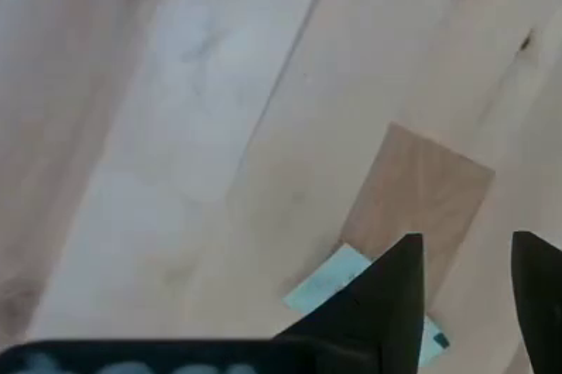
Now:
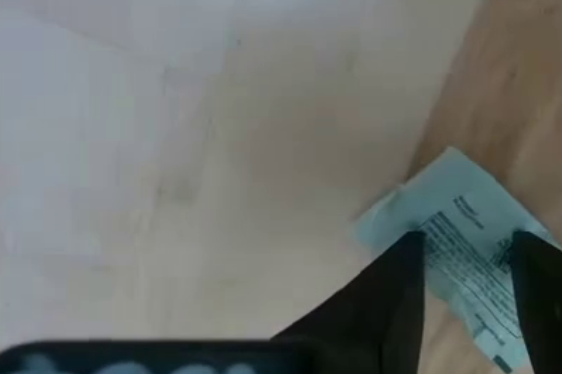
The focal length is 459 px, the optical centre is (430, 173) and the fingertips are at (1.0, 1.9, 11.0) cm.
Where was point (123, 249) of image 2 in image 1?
[136, 320]
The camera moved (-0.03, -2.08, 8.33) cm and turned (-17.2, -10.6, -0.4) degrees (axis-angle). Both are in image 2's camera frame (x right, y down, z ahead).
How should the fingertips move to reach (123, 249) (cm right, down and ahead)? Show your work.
In image 1: (136, 320)
Lens distortion: small
Corrected for the turn = (136, 320) rotated by (17.2, 10.6, 0.4) degrees = (254, 169)
Parallax in x = 254 − 123 = 131 px
Pixels from centre = 254 − 430 = -176 px
Depth = (focal length × move right − pixels from centre × move ahead) ÷ parallax = (459 × (-0.03) − (-176) × 8.33) ÷ 131 = (-13.77 − (-1466.08)) ÷ 131 = 1452.31 ÷ 131 = 11.1 cm
Right of the camera = (x − centre x) × depth ÷ focal length = (123 − 430) × 11.1 ÷ 459 = -7.4 cm
Down from the camera = (y − centre y) × depth ÷ focal length = (249 − 173) × 11.1 ÷ 459 = 1.8 cm
Offset = (right, down, depth) − fingertips = (-7.4, 1.8, 11.1) − (1.0, 1.9, 11.0) = (-8.4, -0.1, 0.1) cm
Would closing now pinch that exact spot? no
